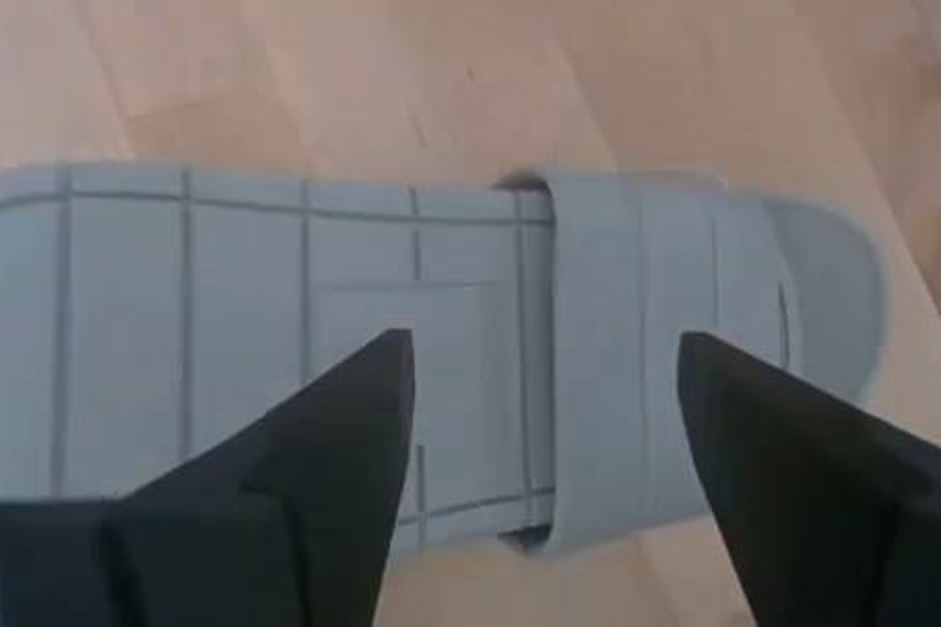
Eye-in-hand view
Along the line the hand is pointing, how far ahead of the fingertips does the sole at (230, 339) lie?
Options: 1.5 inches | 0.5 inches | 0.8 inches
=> 1.5 inches
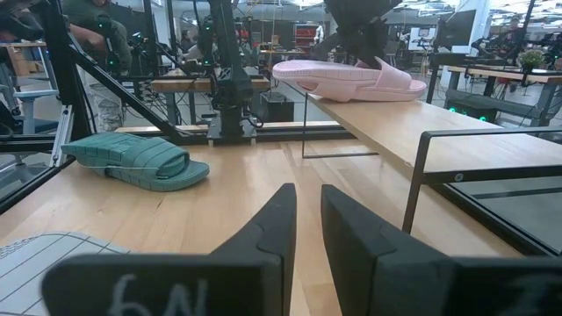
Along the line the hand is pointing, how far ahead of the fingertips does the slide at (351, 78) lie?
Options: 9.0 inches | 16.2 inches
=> 16.2 inches
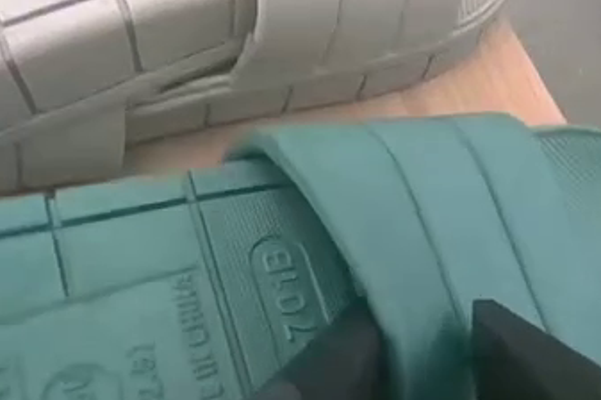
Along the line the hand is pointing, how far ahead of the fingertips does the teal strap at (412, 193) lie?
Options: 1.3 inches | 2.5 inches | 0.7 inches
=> 0.7 inches
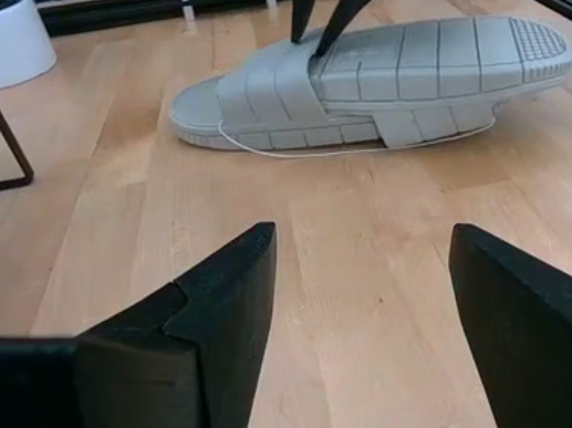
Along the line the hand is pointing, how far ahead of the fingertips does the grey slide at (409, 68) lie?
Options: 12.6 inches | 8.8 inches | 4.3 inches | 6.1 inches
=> 8.8 inches
